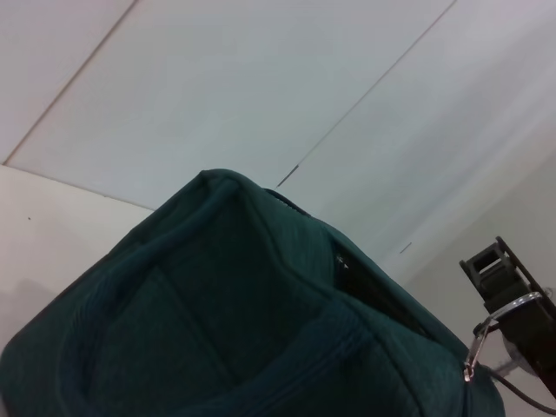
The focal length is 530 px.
farthest of the spot at x=504, y=177 and the spot at x=347, y=41 = spot at x=504, y=177
the spot at x=460, y=276 / the spot at x=252, y=60 distance (m) = 1.353
depth order the spot at x=79, y=70 vs the spot at x=444, y=227 - farther = spot at x=444, y=227
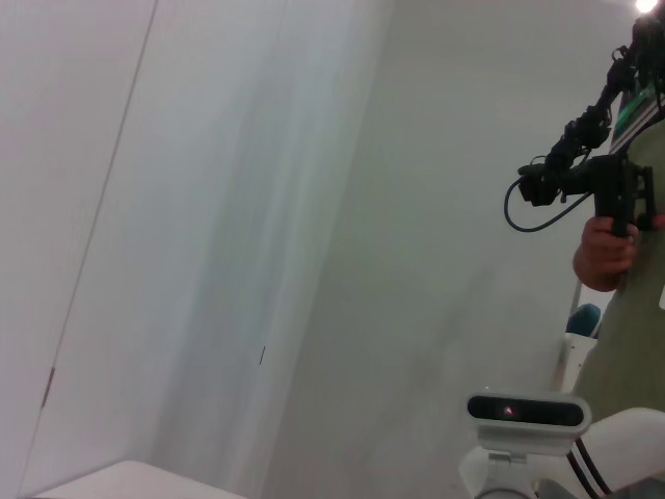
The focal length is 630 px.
farthest of the spot at x=116, y=363 and the spot at x=107, y=106 = spot at x=116, y=363
the spot at x=344, y=280 / the spot at x=116, y=363 distance (m) = 1.023
depth order the spot at x=222, y=331 vs the spot at x=104, y=70 - farther = spot at x=222, y=331
